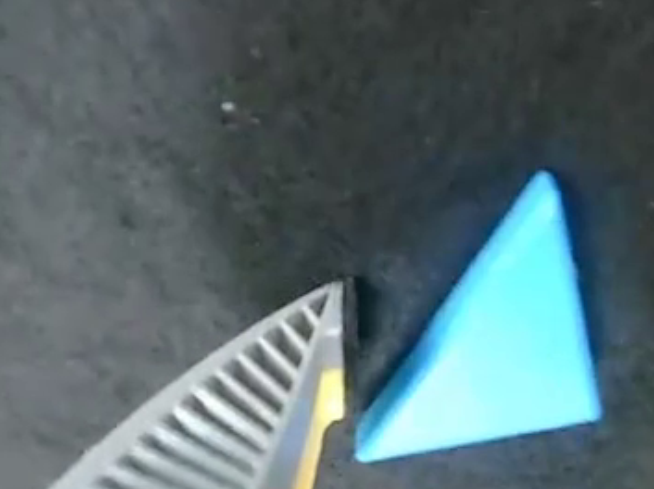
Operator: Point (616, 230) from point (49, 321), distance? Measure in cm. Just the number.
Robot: 8.5
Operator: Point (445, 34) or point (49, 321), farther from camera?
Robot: point (49, 321)
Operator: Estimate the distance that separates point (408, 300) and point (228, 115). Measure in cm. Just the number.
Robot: 3.8
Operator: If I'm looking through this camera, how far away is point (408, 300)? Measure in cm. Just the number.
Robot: 12.5
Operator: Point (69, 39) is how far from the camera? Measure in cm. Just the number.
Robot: 11.1
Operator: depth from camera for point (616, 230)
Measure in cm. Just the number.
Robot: 11.4
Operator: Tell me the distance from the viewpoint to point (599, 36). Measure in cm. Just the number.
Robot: 10.1
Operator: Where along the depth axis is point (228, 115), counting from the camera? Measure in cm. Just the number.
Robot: 11.3
